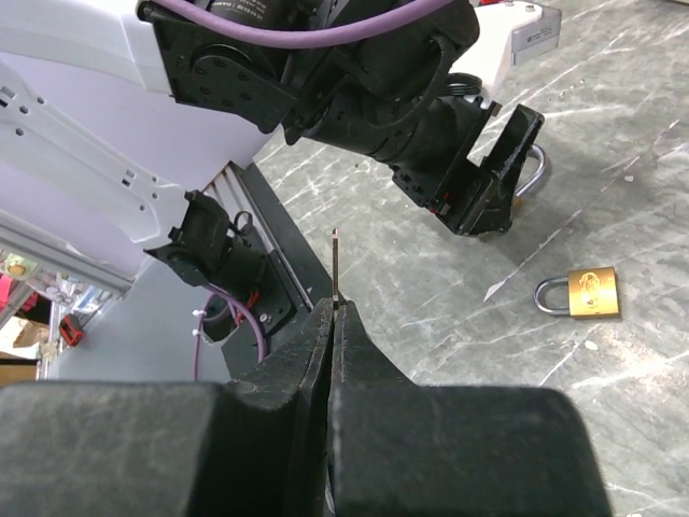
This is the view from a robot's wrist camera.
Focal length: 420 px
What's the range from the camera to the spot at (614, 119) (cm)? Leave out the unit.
37.1
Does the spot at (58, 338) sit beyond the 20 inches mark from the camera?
yes
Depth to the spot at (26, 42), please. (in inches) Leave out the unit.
9.5
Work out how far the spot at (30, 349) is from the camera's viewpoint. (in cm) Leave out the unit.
244.3
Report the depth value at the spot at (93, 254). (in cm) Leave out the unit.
74.0
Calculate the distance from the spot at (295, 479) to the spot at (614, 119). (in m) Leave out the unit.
0.421
